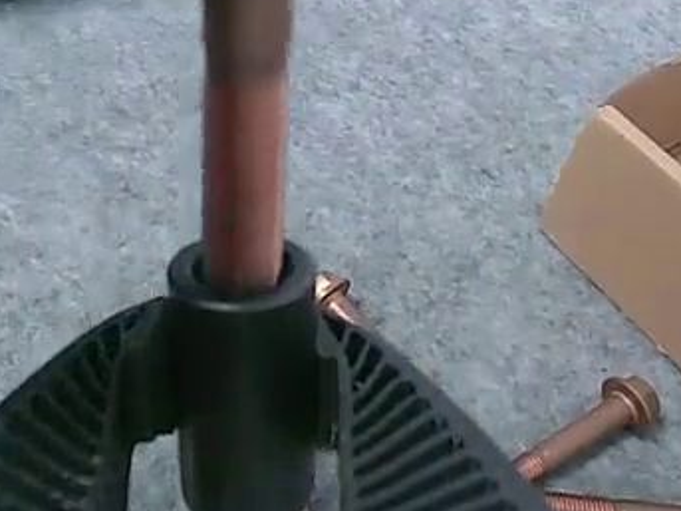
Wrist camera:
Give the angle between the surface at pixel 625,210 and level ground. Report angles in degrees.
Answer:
88 degrees
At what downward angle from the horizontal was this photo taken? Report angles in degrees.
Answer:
52 degrees
